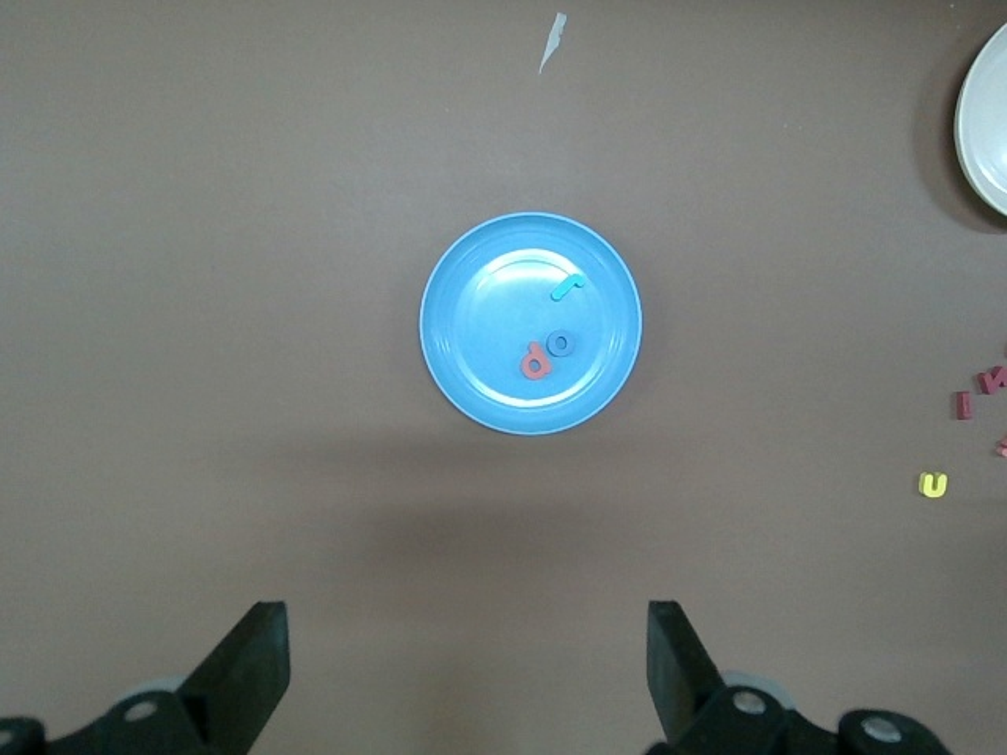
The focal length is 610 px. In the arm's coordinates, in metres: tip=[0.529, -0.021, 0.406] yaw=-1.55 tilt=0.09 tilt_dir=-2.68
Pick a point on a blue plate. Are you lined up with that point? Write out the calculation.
Blue plate: at (529, 313)
Where the gripper would land: (481, 379)
Gap right in the image ≈ 0.045 m
Gap up in the image ≈ 0.059 m
Image right, in the arm's axes = (cos(yaw), sin(yaw)) = (cos(-1.55), sin(-1.55)) = (0.021, -1.000)
Image up, in the arm's axes = (-sin(yaw), cos(yaw)) = (1.000, 0.021)
Move = gap right × image right + gap up × image up = 0.045 × (0.021, -1.000) + 0.059 × (1.000, 0.021) = (0.060, -0.044) m
New position = tip + move = (0.529, -0.021) + (0.060, -0.044) = (0.589, -0.065) m
Distance to move = √(0.060² + (-0.044)²) = 0.074 m
Lined up (within 0.02 m)? 0.074 ≥ 0.02, so no
